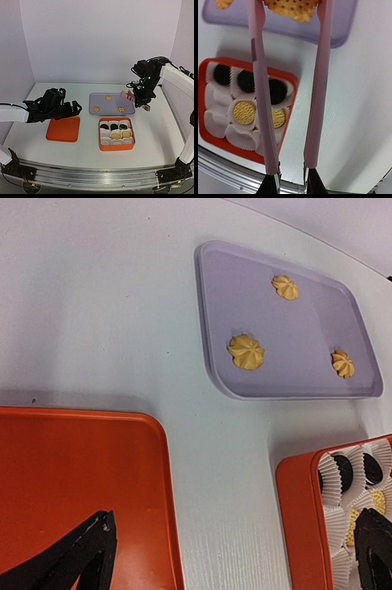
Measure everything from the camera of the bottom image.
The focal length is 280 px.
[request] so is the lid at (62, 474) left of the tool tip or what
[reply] Yep.
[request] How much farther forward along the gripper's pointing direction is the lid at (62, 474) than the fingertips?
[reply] Ignoring sideways offset, the lid at (62, 474) is ahead of the fingertips along the gripper's pointing direction by 7.5 centimetres.
